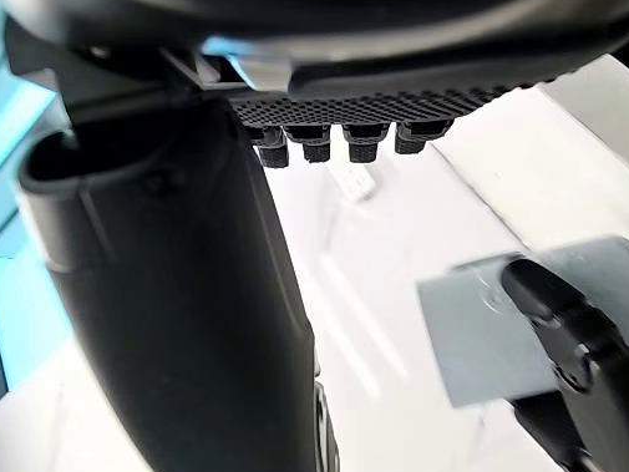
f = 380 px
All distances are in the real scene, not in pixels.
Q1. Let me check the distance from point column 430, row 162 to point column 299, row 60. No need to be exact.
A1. roughly 80 cm

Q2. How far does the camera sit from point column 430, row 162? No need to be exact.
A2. It's about 80 cm away.

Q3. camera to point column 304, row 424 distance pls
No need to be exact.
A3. Somewhere near 8 cm.

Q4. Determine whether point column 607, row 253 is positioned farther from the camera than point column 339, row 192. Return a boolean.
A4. false

